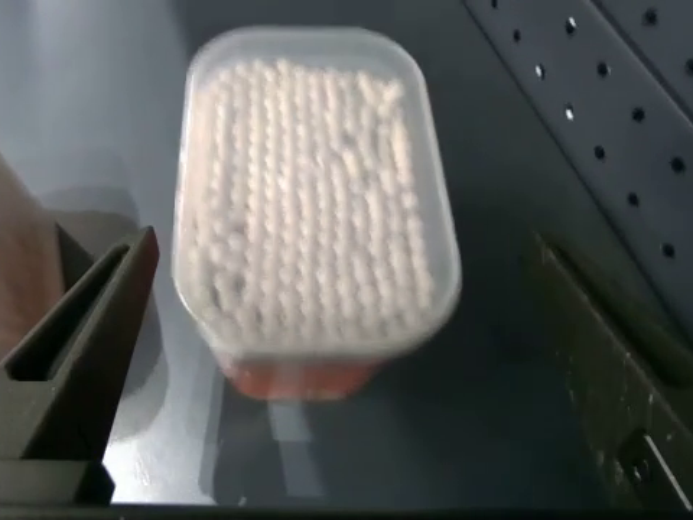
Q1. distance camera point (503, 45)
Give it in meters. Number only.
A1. 0.248

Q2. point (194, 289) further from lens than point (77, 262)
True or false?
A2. False.

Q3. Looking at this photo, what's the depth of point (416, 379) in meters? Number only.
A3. 0.180

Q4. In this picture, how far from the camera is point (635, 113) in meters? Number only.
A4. 0.200

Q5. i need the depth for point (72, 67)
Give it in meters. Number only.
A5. 0.223

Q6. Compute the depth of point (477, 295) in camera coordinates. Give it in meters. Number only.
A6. 0.200

